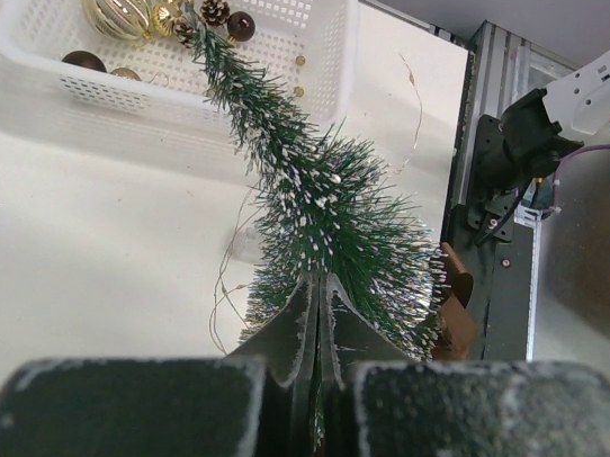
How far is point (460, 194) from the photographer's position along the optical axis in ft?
1.925

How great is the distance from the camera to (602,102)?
42.4cm

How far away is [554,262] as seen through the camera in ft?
1.927

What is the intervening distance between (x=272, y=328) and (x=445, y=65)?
689 mm

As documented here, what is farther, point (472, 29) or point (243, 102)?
point (472, 29)

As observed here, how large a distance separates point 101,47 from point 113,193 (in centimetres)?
19.8

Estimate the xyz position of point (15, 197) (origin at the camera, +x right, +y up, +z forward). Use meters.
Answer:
(-0.302, 0.032, 0.469)

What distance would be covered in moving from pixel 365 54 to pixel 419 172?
0.203m

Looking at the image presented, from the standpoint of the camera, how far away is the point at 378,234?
14.8 cm

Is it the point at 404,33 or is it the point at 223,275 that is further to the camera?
the point at 404,33

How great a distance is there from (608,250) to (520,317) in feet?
0.677

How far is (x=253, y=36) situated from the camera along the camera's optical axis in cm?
61.1

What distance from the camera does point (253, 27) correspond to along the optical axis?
58.8 cm

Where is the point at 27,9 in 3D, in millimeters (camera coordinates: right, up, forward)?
(-277, 219, 450)

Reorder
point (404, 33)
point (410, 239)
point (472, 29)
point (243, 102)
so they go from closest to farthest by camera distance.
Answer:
point (243, 102) < point (410, 239) < point (404, 33) < point (472, 29)

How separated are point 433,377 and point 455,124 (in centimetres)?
66.7

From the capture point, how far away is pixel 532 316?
0.545 metres

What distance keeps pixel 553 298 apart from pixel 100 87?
0.600m

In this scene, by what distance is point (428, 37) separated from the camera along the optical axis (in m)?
0.699

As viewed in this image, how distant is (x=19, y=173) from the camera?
47.9 centimetres

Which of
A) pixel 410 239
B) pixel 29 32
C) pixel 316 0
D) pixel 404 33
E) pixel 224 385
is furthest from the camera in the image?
pixel 404 33

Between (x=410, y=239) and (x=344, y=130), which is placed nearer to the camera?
(x=410, y=239)

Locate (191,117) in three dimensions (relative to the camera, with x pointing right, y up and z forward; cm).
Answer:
(-12.3, 12.1, 48.4)
